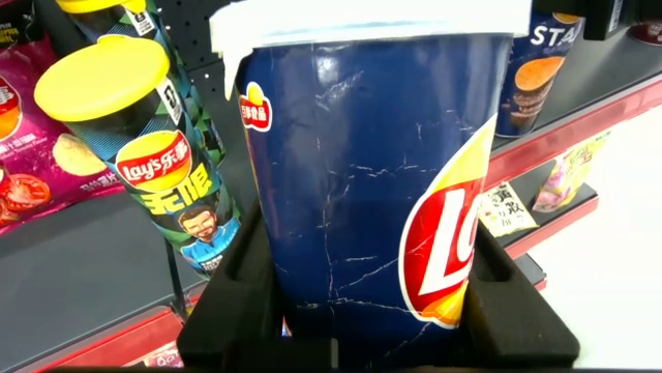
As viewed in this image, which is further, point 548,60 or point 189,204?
point 548,60

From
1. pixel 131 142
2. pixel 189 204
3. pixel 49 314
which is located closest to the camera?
pixel 131 142

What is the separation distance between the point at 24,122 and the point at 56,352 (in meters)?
0.237

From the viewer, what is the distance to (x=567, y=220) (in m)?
0.826

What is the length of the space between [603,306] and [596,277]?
112 millimetres

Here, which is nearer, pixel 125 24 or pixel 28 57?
pixel 125 24

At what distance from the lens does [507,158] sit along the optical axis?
1.311 ft

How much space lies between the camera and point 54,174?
366mm

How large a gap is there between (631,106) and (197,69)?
1.998ft

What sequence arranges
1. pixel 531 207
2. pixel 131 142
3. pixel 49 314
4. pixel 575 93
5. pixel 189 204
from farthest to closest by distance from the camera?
pixel 531 207 → pixel 575 93 → pixel 49 314 → pixel 189 204 → pixel 131 142

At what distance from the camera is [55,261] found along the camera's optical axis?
0.365 m

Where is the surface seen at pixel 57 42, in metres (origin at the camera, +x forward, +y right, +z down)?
(0.392, -0.320, -0.180)

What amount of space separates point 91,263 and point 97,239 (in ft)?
0.099

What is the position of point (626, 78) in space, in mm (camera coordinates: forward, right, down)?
(453, 411, -161)

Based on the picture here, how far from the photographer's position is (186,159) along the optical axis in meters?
0.222

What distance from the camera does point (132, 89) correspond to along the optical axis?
178 millimetres

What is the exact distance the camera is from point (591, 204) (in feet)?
2.715

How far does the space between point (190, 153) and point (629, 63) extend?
0.602 metres

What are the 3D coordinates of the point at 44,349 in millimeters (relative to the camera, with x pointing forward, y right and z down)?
(305, -258, 141)

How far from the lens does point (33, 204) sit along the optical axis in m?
0.371

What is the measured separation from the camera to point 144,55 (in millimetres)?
196

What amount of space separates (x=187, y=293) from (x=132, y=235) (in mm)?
111

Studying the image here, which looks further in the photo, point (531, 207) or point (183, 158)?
point (531, 207)
